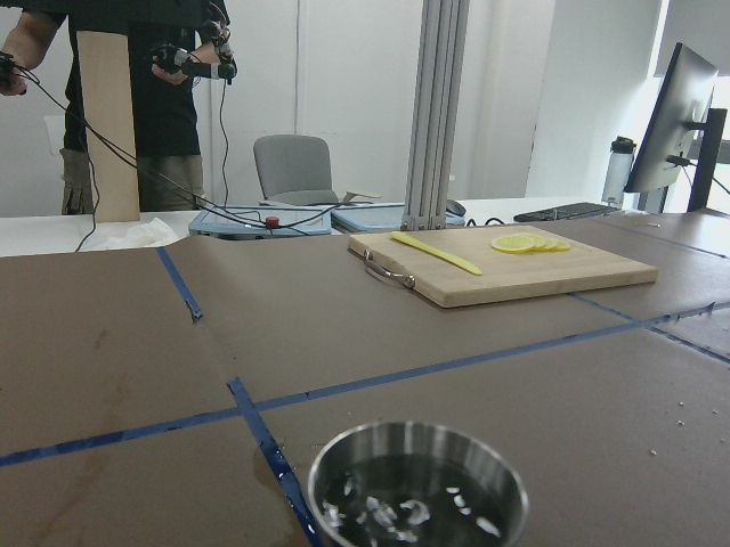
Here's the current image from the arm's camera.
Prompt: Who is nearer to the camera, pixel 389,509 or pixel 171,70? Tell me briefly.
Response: Of pixel 389,509 and pixel 171,70, the camera is closer to pixel 389,509.

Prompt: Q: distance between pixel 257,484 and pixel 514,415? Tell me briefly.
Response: As the crow flies, pixel 257,484 to pixel 514,415 is 0.179 metres.

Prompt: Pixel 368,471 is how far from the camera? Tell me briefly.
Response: Pixel 368,471 sits 0.297 metres from the camera.

